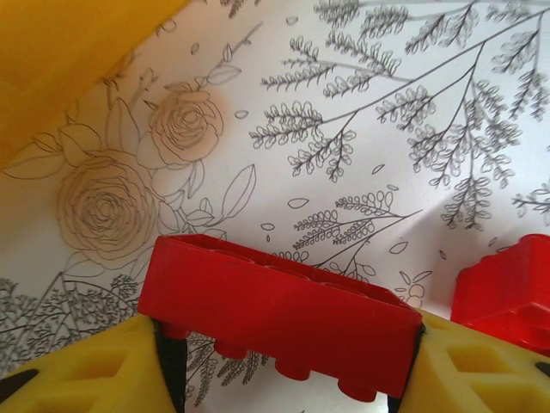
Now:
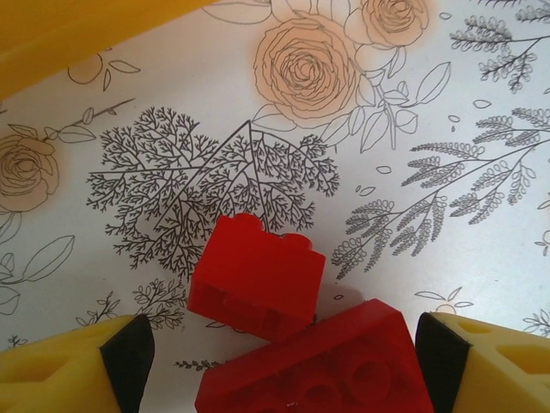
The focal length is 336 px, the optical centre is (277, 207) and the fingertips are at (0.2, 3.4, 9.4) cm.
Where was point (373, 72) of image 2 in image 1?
[172, 196]
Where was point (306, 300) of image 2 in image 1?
out of view
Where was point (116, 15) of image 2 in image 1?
out of view
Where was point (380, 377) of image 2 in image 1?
out of view
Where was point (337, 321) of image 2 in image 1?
out of view
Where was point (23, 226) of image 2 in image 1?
out of view
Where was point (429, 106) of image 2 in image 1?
[237, 218]
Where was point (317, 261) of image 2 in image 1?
out of view
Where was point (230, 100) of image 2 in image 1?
[41, 255]
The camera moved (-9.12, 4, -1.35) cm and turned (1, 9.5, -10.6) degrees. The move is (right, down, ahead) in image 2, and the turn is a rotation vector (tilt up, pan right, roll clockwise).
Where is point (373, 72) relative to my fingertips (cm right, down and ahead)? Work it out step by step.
In image 1: (172, 196)
Lens distortion: small
Without the rotation = (172, 196) rotated by (-1, -9.5, 10.6) degrees = (111, 175)
Disparity in x = 111 - 373 = -262 px
Pixels from centre = 111 - 277 = -166 px
Depth = (focal length · move right - pixels from centre · move ahead) / disparity = (336 · (-9.12) - (-166) · (-1.35)) / (-262) = (-3064.32 - 224.1) / (-262) = -3288.42 / (-262) = 12.6 cm
Right of the camera = (x - centre x) · depth / focal length = (373 - 277) · 12.6 / 336 = 3.6 cm
Down from the camera = (y - centre y) · depth / focal length = (72 - 207) · 12.6 / 336 = -5.1 cm
From the fingertips = (right, down, depth) - fingertips = (3.6, -5.1, 12.6) - (0.2, 3.4, 9.4) = (3.4, -8.5, 3.2) cm
Between the fingers? no
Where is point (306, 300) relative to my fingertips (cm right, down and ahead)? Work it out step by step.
In image 1: out of view, so can't triangulate
Estimated depth ≈ 8.9 cm
Right of the camera = (x - centre x) · depth / focal length = (306 - 277) · 8.9 / 336 = 0.8 cm
Down from the camera = (y - centre y) · depth / focal length = (300 - 207) · 8.9 / 336 = 2.5 cm
From the fingertips = (right, down, depth) - fingertips = (0.8, 2.5, 8.9) - (0.2, 3.4, 9.4) = (0.6, -0.9, -0.5) cm
Between the fingers? maybe
